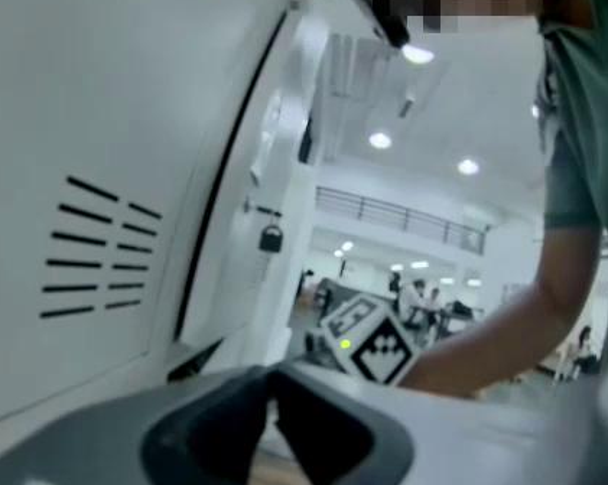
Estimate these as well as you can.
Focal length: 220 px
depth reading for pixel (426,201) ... 6.4 m
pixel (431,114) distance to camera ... 4.5 m
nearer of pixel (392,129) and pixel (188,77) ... pixel (188,77)
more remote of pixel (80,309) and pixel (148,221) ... pixel (148,221)
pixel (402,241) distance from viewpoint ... 6.4 m
